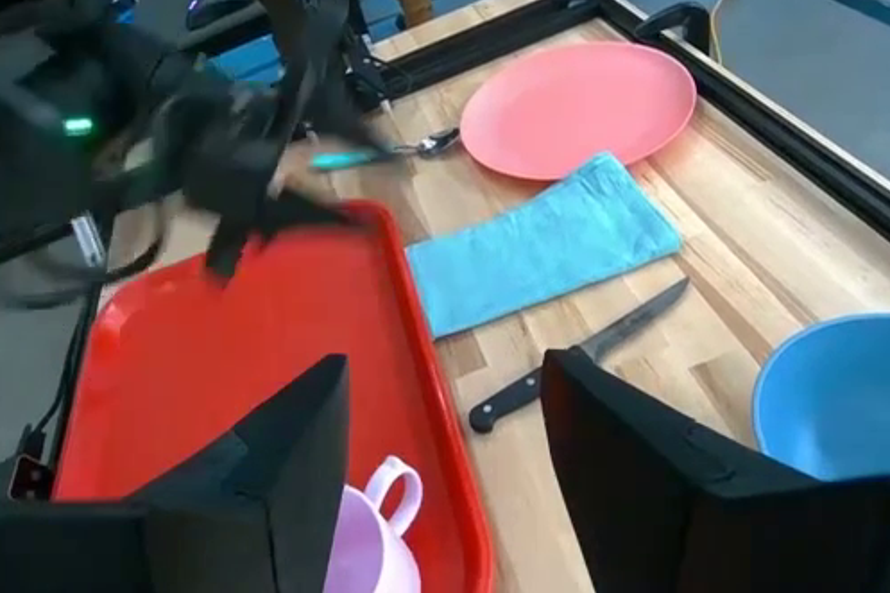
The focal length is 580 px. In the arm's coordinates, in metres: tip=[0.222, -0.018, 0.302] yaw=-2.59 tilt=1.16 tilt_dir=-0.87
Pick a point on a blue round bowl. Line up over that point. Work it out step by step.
Blue round bowl: at (853, 384)
Going straight down, the gripper lands: below the picture
Error right in the picture: about 0.190 m
Error up in the picture: about 0.138 m
Picture right, in the arm's axes = (cos(yaw), sin(yaw)) = (cos(-2.59), sin(-2.59)) = (-0.852, -0.524)
Picture up, in the arm's axes = (-sin(yaw), cos(yaw)) = (0.524, -0.852)
Move = error right * picture right + error up * picture up = 0.190 * (-0.852, -0.524) + 0.138 * (0.524, -0.852) = (-0.090, -0.217) m
Goal = tip + move = (0.222, -0.018) + (-0.090, -0.217) = (0.132, -0.235) m
Distance to move = sqrt((-0.090)^2 + (-0.217)^2) = 0.235 m
Already lined up (within 0.02 m)? 0.235 >= 0.02, so no
